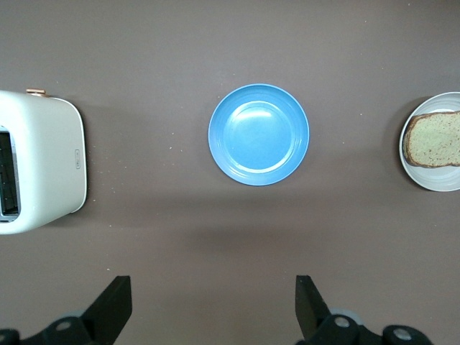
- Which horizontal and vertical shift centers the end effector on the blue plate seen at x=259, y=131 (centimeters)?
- right: 6.5 centimeters, then up: 11.6 centimeters
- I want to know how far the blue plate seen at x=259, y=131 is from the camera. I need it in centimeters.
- about 56.5 centimeters
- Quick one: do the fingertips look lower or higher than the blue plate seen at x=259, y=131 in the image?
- lower
